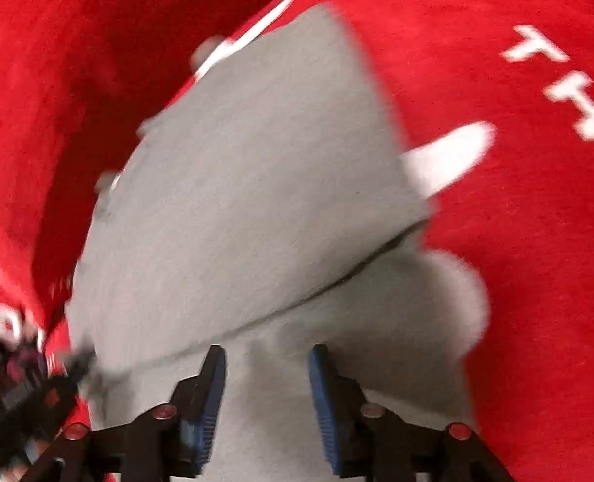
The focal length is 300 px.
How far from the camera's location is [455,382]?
0.331 feet

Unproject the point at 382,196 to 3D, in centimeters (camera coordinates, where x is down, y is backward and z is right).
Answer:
(-2.0, -12.8, 3.7)

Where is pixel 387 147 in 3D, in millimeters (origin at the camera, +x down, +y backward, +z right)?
(-43, -131, 42)

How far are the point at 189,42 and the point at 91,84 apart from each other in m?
0.09

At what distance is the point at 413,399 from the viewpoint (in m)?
0.11

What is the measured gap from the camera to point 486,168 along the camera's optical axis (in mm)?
107

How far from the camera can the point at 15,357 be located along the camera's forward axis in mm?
494

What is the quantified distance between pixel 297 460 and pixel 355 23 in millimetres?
258

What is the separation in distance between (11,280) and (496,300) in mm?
562

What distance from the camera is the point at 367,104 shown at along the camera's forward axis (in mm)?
139

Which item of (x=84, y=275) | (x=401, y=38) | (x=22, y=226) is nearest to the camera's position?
(x=401, y=38)

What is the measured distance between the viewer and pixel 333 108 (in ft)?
0.48

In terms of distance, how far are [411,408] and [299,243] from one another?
9.0cm

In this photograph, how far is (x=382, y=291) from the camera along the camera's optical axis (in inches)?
4.88

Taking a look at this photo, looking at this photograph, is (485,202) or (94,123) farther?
(94,123)

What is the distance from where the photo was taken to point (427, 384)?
0.346 ft

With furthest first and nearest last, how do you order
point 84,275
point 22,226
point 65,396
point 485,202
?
point 84,275, point 22,226, point 65,396, point 485,202

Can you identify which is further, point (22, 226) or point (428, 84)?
point (22, 226)

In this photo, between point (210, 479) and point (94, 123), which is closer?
point (210, 479)

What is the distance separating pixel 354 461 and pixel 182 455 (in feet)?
0.15

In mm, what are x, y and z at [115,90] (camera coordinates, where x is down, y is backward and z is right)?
(-131, -197, -145)

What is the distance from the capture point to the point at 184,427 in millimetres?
68
